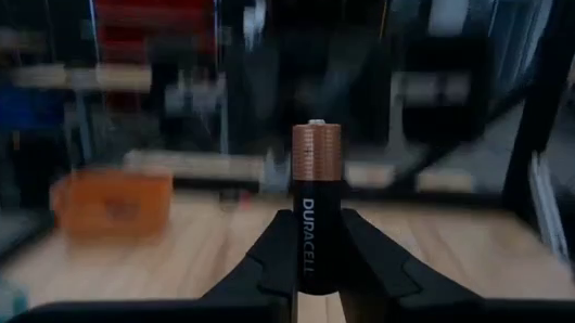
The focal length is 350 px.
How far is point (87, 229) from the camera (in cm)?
47.5
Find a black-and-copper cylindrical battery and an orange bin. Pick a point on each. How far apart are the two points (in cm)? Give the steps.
Black-and-copper cylindrical battery: pixel (317, 162), depth ≈ 9.4 cm
Orange bin: pixel (110, 202), depth ≈ 55.4 cm
Offset across the image ≈ 28.8 cm
Depth offset = 55.4 - 9.4 = 46.0 cm
Straight-line distance = √(offset across the image² + depth offset²) = √(28.8² + 46.0²) = 54.3 cm
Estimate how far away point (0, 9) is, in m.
3.359
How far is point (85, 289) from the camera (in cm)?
39.1
